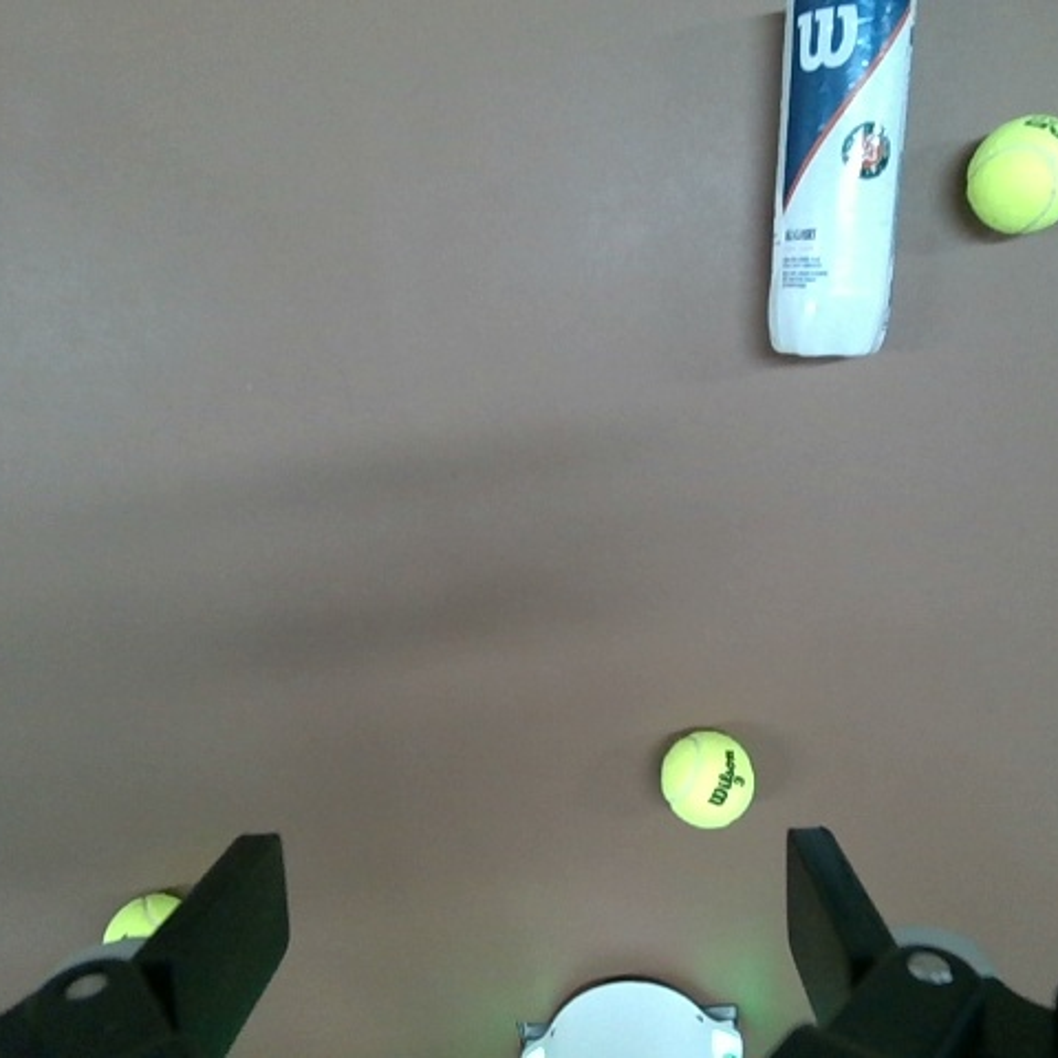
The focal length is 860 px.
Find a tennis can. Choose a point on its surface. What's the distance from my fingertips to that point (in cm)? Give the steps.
Where the fingertips would meet: at (537, 843), depth: about 16.4 cm
Tennis can: at (840, 177), depth: about 48.5 cm
Forward = object depth - fingertip depth = 48.5 - 16.4 = 32.1 cm
Right of the fingertips: about 15.2 cm
Down from the fingertips: about -26.3 cm
Distance = sqrt(forward^2 + right^2 + down^2) = sqrt(32.1^2 + 15.2^2 + (-26.3)^2) = 44.2 cm
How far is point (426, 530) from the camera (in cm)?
61.9
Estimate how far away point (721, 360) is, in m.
0.583
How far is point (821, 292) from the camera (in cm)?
50.7
